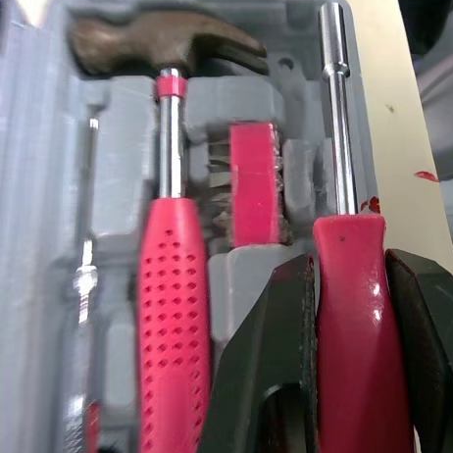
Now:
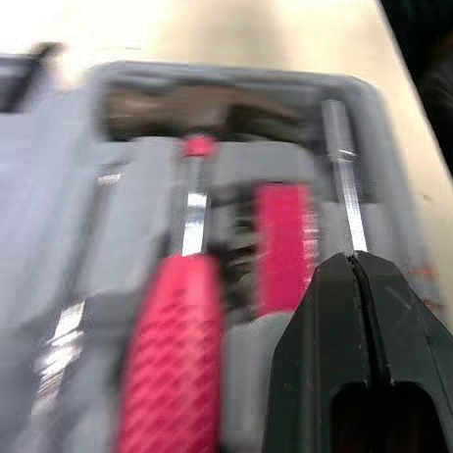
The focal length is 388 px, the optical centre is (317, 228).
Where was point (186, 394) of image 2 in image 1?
[182, 310]
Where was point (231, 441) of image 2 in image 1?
[218, 336]
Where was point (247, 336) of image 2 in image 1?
[227, 264]
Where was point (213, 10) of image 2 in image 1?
out of view
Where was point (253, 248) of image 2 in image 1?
[227, 186]
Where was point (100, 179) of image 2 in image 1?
[86, 122]
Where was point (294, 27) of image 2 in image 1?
out of view
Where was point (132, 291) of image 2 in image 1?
[132, 230]
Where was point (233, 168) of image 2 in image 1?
[204, 107]
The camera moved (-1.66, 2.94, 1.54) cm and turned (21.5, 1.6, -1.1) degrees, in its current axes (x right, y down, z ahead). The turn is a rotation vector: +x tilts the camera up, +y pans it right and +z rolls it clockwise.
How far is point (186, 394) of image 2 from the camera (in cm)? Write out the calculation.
Match in image 1: (182, 310)
Lens distortion: small
With the camera's turn undone = (182, 310) rotated by (-21.5, -1.6, 1.1) degrees = (142, 483)
Shift in y = 483 - 394 = 89 px
Pixels from centre = 483 - 228 = 255 px
Depth = (focal length × move down - pixels from centre × move ahead) / shift = (388 × 2.94 - 255 × 1.54) / 89 = (1140.72 - 392.7) / 89 = 748.02 / 89 = 8.4 cm
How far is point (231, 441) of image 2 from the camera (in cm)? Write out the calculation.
Match in image 1: (218, 336)
Lens distortion: small
With the camera's turn undone = (218, 336) rotated by (-21.5, -1.6, 1.1) degrees = (180, 520)
Shift in y = 520 - 441 = 79 px
Pixels from centre = 520 - 228 = 292 px
Depth = (focal length × move down - pixels from centre × move ahead) / shift = (388 × 2.94 - 292 × 1.54) / 79 = (1140.72 - 449.68) / 79 = 691.04 / 79 = 8.7 cm
